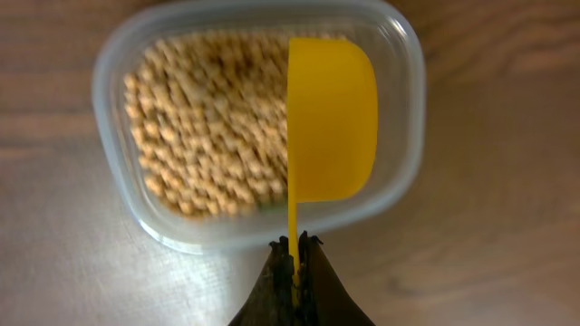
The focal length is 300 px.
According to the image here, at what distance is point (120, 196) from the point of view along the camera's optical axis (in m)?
0.20

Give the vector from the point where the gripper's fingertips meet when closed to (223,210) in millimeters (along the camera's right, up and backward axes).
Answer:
(-34, 8, -65)

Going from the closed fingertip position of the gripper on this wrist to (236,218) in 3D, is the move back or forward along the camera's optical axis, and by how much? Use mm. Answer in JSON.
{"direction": "forward", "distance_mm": 66}

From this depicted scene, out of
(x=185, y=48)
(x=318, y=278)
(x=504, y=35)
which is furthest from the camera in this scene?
(x=504, y=35)

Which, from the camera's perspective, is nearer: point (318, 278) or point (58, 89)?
point (318, 278)

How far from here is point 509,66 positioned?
0.27 m

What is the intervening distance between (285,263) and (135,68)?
105mm

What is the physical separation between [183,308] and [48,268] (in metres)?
0.10

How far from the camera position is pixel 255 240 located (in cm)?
15.5

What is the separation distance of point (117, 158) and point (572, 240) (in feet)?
1.63

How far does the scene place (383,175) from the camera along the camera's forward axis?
0.581 feet

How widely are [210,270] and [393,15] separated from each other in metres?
0.21

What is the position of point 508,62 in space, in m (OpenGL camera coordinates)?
(0.201, 0.091, -0.265)

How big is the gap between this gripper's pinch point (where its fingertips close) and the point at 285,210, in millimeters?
73

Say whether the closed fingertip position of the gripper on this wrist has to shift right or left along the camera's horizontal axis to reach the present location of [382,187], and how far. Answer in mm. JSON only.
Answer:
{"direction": "right", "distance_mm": 56}

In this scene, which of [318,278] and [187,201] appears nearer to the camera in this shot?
[318,278]

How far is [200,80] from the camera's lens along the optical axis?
0.457ft

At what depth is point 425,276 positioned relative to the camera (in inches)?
11.98

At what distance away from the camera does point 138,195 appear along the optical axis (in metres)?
0.14

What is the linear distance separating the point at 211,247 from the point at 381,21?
14.2 cm

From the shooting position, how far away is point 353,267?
274 mm

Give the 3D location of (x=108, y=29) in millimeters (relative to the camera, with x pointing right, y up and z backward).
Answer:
(-107, 79, -174)

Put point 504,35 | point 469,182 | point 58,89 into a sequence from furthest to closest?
point 469,182
point 504,35
point 58,89

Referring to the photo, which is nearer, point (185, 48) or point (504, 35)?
point (185, 48)

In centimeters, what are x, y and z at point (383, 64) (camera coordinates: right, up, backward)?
(5.4, 5.4, -16.3)

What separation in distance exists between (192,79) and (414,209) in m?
0.23

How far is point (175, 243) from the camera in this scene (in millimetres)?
145
